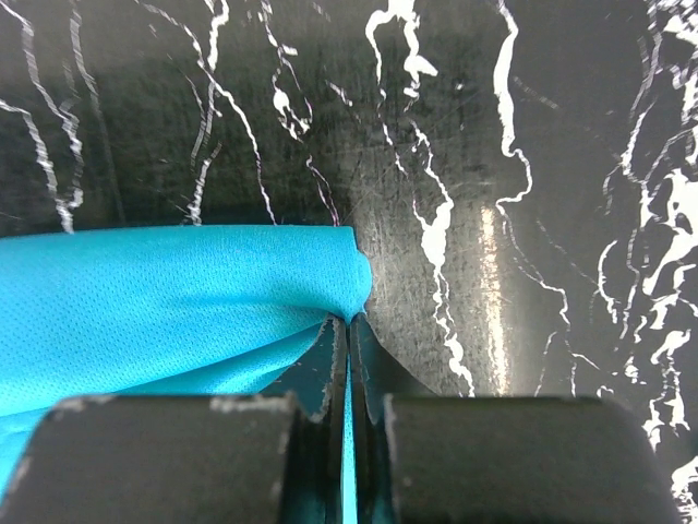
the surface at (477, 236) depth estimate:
19 cm
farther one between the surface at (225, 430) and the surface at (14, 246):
the surface at (14, 246)
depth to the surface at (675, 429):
22 cm
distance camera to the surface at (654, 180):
19 cm
